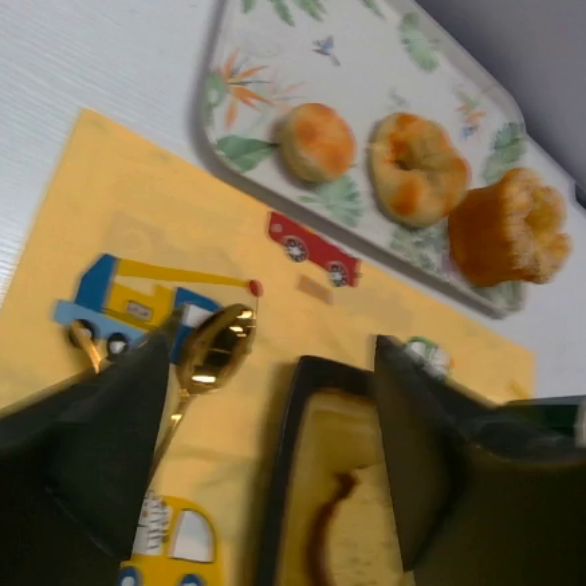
how much left or right till im lined up with the plate at [293, 456]
Give it in m. Positive means right. Answer: +0.008
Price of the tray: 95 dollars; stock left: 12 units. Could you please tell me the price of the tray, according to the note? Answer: 95 dollars
How far must I push the gripper forward so the fingertips line up with the plate at [293, 456]? Give it in m. Answer: 0.057
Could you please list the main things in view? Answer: Tray, three baked items, spoon, vehicle-print mat, dark-rimmed container, gripper fingers
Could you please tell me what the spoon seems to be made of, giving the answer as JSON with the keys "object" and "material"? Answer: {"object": "spoon", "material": "metal"}
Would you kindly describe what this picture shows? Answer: A gripper is held above a yellow mat printed with colourful vehicles, with a gold-coloured spoon, a dark-rimmed container and a patterned tray of baked items on the table.
Distance, please: fingertips to the bread at [360, 550]. Give it in m. Answer: 0.288
